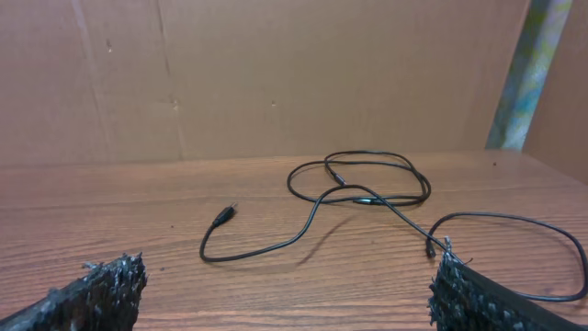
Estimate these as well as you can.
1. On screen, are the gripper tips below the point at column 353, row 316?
no
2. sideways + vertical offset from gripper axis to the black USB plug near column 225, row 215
0.10 m to the left, 0.18 m down
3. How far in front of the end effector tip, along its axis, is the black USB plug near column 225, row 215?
0.29 m
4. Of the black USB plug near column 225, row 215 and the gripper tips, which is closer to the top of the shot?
the black USB plug near column 225, row 215
